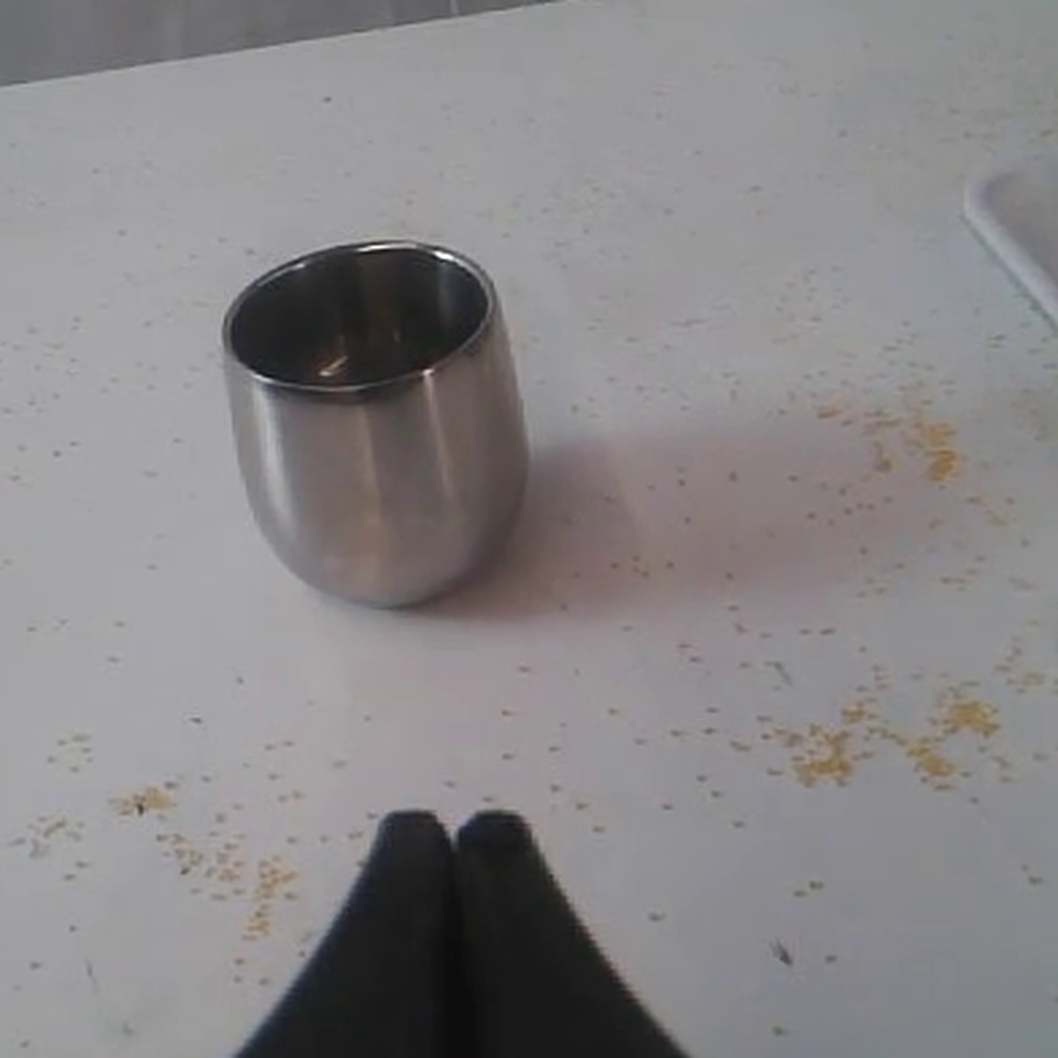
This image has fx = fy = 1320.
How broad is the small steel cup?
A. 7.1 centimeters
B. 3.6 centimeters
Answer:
A. 7.1 centimeters
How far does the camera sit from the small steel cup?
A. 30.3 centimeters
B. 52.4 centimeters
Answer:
A. 30.3 centimeters
